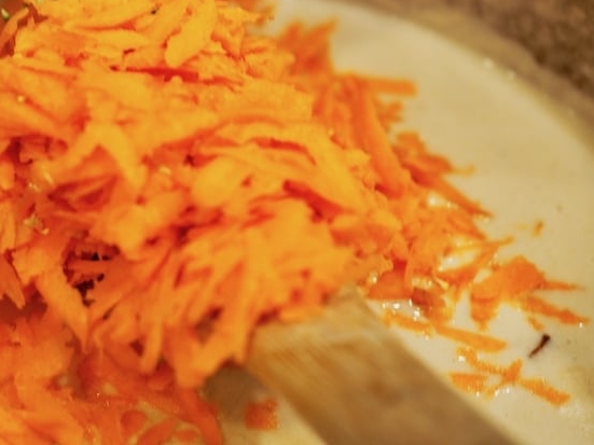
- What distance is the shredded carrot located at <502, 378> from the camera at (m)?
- 0.293 meters.
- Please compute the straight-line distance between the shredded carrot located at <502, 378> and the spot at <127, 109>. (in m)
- 0.105 meters.
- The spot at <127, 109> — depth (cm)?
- 26.1 centimeters.
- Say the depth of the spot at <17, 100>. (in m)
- 0.269 meters.
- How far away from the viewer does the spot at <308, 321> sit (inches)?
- 9.9 inches.
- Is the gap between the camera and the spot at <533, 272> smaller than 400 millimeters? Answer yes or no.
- Yes.
